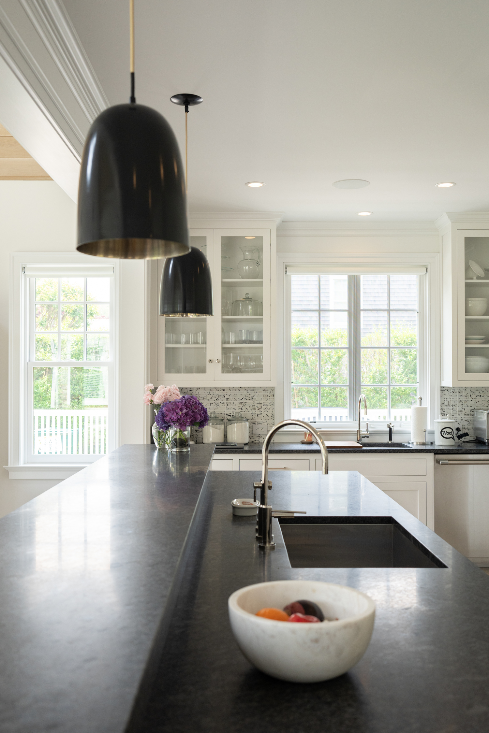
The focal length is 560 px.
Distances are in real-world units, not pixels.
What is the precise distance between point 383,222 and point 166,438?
9.43ft

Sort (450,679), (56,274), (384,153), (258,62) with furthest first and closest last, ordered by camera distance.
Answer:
(56,274)
(384,153)
(258,62)
(450,679)

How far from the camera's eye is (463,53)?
2176mm

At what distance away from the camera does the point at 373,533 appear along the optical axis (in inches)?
86.3

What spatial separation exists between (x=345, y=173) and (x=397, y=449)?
2.01m

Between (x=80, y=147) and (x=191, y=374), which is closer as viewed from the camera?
(x=80, y=147)

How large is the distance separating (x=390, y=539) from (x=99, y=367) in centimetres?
281

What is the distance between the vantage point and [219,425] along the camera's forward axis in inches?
175

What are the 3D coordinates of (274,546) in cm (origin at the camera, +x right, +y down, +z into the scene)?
(10, 57, 178)

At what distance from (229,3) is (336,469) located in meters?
3.18

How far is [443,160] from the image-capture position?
10.7 ft

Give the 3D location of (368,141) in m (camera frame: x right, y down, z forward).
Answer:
(0.66, -1.19, 2.99)

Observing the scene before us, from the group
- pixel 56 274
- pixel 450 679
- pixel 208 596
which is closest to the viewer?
pixel 450 679

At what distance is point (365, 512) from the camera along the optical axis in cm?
225

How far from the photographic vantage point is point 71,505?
5.41 ft

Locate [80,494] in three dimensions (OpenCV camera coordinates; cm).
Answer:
(-52, 40, 178)

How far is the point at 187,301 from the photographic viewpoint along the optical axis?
2301mm

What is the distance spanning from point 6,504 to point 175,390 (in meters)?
2.17

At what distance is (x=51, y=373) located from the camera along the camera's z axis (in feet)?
14.1

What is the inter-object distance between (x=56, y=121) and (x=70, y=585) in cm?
180

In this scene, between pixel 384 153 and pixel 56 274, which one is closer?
pixel 384 153

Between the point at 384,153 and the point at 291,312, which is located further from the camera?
the point at 291,312

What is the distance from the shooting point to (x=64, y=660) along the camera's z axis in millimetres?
783
